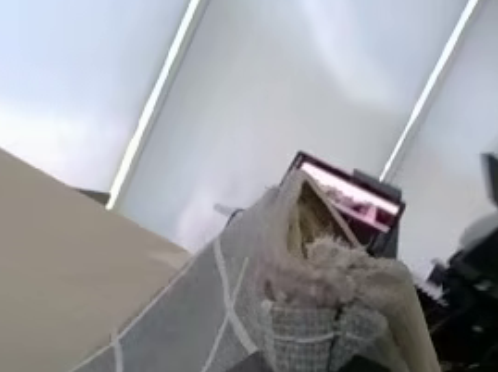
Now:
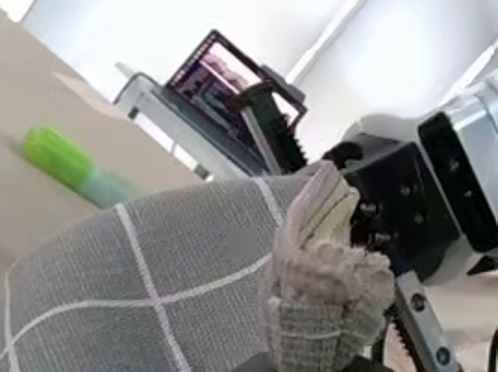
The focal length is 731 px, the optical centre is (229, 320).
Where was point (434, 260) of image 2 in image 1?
moved
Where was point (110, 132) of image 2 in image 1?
hidden
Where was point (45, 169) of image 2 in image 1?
hidden
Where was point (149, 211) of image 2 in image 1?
out of view
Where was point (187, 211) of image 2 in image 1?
out of view
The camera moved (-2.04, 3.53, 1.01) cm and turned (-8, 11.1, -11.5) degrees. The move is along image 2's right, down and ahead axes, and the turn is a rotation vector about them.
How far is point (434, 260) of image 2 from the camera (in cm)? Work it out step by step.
In image 1: it moved, so can't triangulate
Depth by eye ~ 21.9 cm
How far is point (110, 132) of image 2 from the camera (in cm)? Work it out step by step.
In image 1: hidden, so can't triangulate
Depth by eye ~ 61.9 cm
